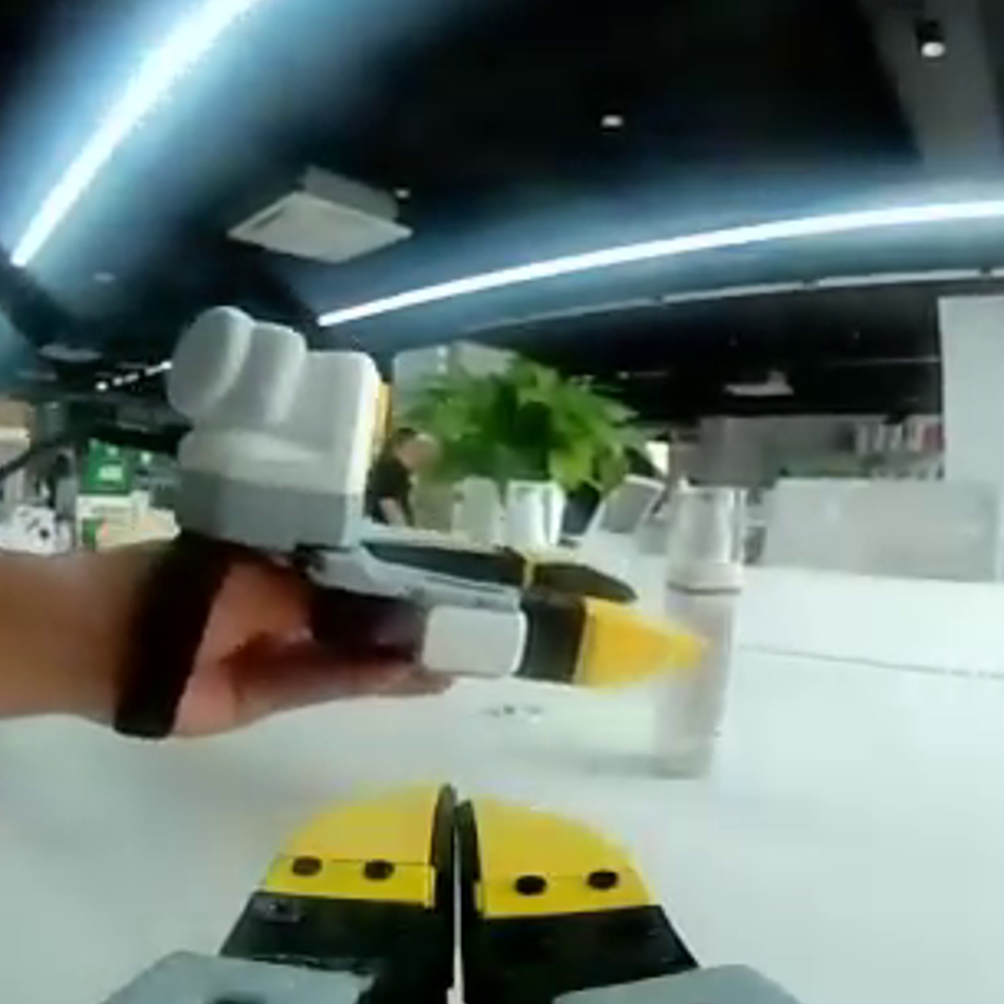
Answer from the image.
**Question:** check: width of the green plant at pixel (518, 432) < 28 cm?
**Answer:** Yes.

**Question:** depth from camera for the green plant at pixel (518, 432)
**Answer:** ~38.7 in.

